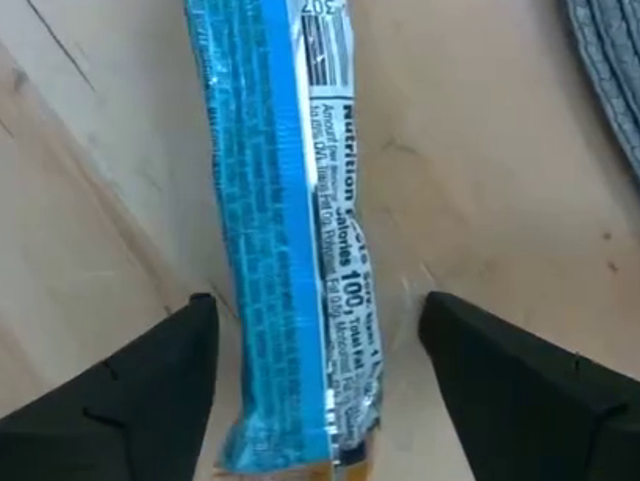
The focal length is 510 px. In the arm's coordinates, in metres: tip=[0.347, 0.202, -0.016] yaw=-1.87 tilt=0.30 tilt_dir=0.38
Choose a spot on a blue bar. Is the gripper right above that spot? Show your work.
Blue bar: pixel (282, 204)
Going straight down, the gripper lands at: (339, 322)
Error right in the picture ≈ -0.006 m
Error up in the picture ≈ 0.026 m
Picture right, in the arm's axes = (cos(yaw), sin(yaw)) = (cos(-1.87), sin(-1.87)) = (-0.295, -0.956)
Picture up, in the arm's axes = (-sin(yaw), cos(yaw)) = (0.956, -0.295)
Move = error right × picture right + error up × picture up = -0.006 × (-0.295, -0.956) + 0.026 × (0.956, -0.295) = (0.027, -0.002) m
Target = tip + move = (0.347, 0.202) + (0.027, -0.002) = (0.374, 0.200) m
Length of the move = √(0.027² + (-0.002)²) = 0.027 m
Lined up (within 0.02 m)? 0.027 ≥ 0.02, so no
